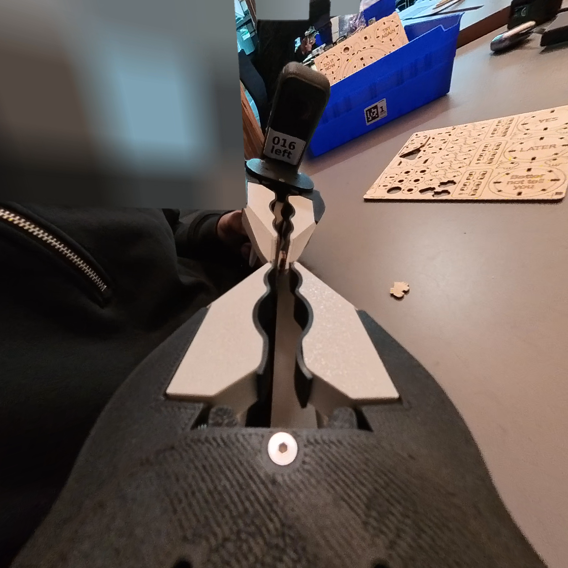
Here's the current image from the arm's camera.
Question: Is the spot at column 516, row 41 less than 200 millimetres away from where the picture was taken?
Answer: No.

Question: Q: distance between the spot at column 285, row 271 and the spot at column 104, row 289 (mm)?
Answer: 150

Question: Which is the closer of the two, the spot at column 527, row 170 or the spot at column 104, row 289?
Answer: spot at column 104, row 289

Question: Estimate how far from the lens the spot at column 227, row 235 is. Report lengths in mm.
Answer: 304

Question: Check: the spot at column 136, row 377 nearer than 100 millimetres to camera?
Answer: Yes.

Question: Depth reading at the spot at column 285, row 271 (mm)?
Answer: 163

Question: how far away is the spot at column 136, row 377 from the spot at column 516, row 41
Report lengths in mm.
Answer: 780

